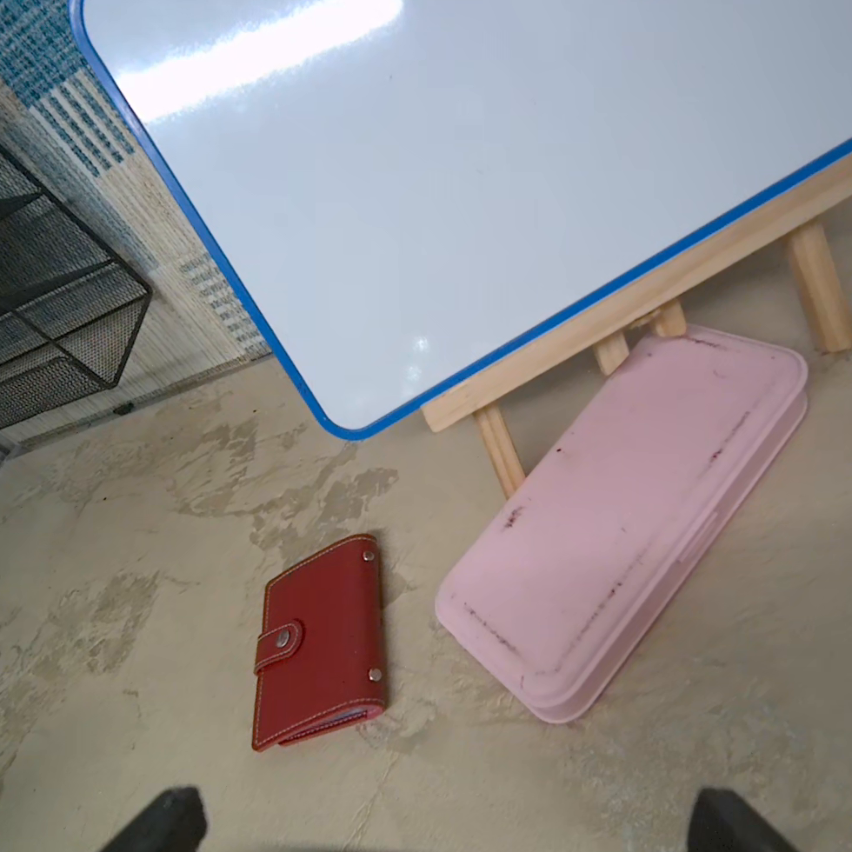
Which lies at the greater depth: the wooden easel or the red wallet?
Answer: Looks like the red wallet.
Can you measure the wooden easel at <788, 221> to the pink case at <573, 569>?
Answer: I'd say 170 mm.
What's your best estimate of how long the pink case is?
Answer: around 200 mm
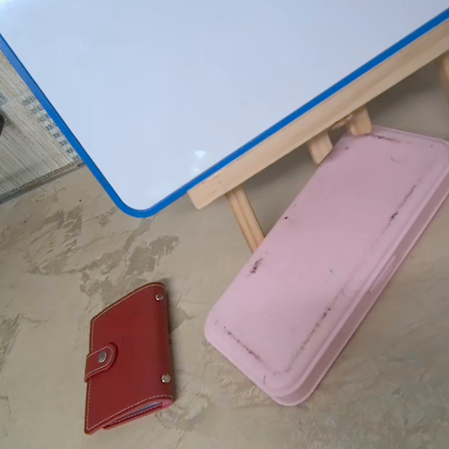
Which lies at the greater depth: the wooden easel or the red wallet?
Answer: Looks like the red wallet.
Can you measure the whiteboard at <173, 43> to the wooden easel at <343, 111>?
Answer: I'd say 115 mm.
